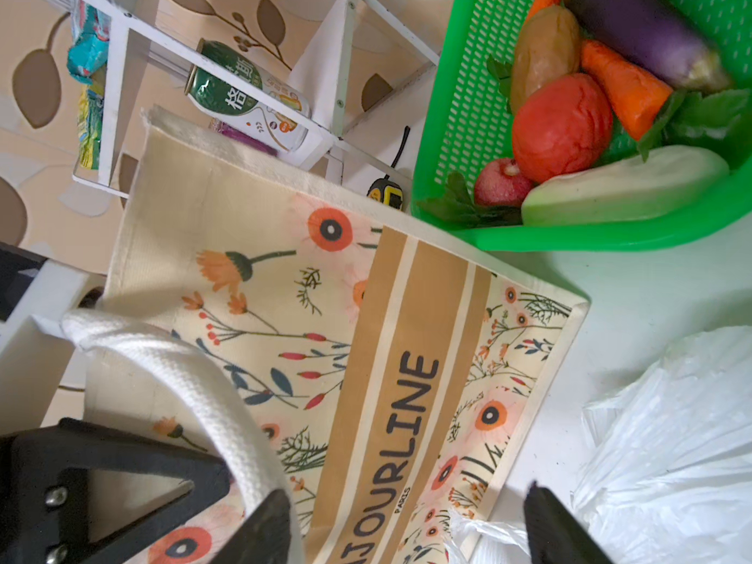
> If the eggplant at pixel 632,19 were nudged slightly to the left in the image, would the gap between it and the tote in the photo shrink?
yes
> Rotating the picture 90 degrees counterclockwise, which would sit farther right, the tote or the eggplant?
the tote
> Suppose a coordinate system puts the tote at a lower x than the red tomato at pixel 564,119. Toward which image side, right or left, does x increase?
right
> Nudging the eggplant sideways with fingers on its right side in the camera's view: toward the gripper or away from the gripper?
toward the gripper
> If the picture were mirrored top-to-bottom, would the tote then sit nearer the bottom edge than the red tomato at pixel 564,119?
no
